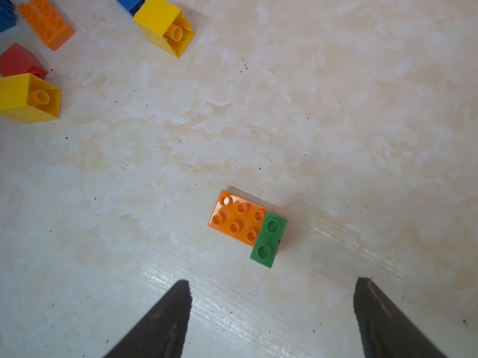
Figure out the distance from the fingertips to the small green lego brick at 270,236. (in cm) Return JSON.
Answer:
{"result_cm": 6}
